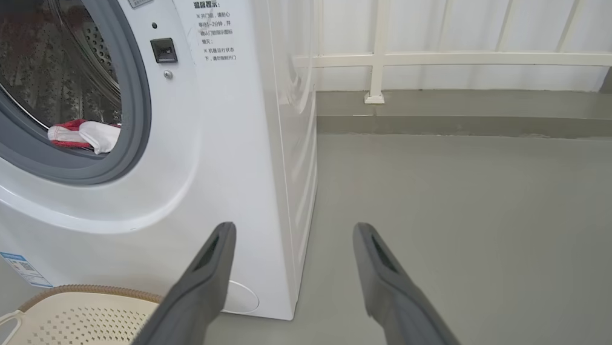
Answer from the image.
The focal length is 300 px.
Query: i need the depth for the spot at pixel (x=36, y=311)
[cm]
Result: The camera sees the spot at pixel (x=36, y=311) at a depth of 42.7 cm.
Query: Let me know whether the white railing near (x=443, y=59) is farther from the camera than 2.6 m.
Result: no
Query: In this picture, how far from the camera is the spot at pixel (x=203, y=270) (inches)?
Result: From the lens, the spot at pixel (x=203, y=270) is about 3.1 in away.
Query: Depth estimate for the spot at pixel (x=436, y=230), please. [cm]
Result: In this image, the depth of the spot at pixel (x=436, y=230) is roughly 74.9 cm.
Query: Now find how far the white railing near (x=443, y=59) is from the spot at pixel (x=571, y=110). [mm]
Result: Measured point to point, the spot at pixel (x=571, y=110) and the white railing near (x=443, y=59) are 484 mm apart.
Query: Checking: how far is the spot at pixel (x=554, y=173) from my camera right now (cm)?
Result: The z-distance from the camera to the spot at pixel (x=554, y=173) is 92.7 cm.
